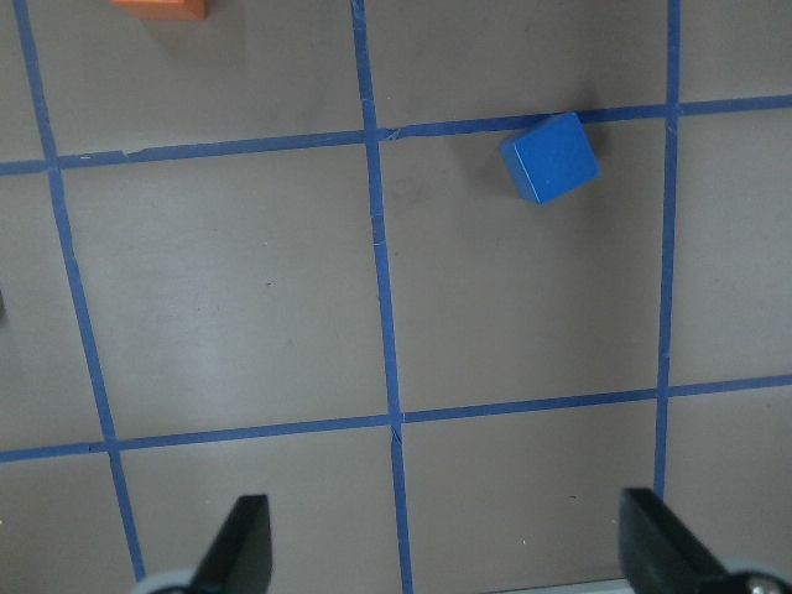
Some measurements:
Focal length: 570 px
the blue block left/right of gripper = Right.
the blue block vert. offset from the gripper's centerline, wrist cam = 5.2 in up.
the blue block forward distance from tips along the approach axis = 10.2 in.
